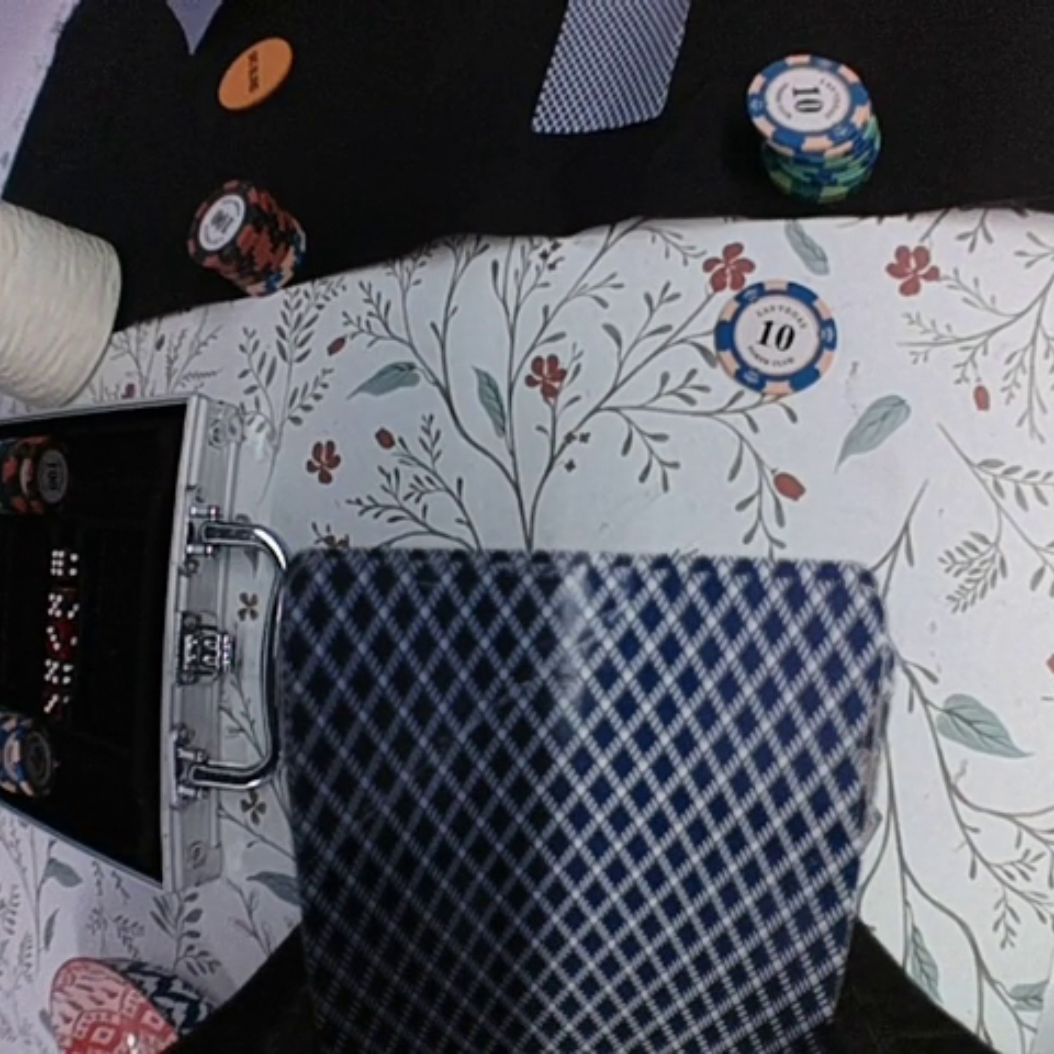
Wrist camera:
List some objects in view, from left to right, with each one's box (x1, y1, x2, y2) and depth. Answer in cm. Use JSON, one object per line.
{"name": "red white patterned bowl", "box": [51, 957, 211, 1054], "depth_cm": 25.1}
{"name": "orange dealer button", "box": [217, 37, 292, 110], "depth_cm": 32.9}
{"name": "blue white poker chip", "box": [714, 281, 839, 397], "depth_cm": 23.2}

